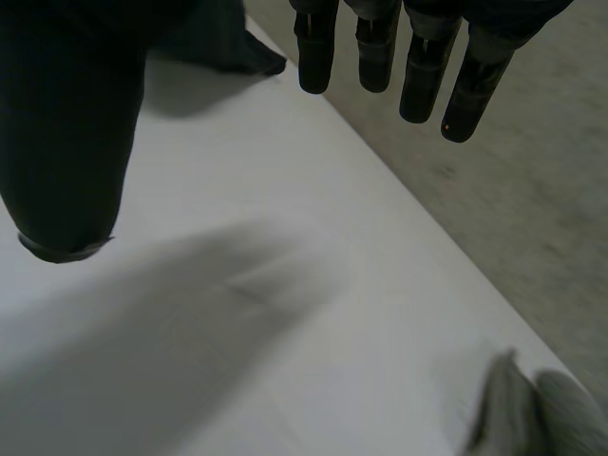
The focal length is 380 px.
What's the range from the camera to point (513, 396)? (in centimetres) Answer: That's 36.0 centimetres.
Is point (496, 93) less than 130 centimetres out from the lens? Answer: Yes
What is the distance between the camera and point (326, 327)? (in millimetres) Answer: I'd say 279 millimetres.
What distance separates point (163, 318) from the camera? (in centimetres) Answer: It's roughly 19.8 centimetres from the lens.
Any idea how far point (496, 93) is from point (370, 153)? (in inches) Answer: I get 8.7 inches.
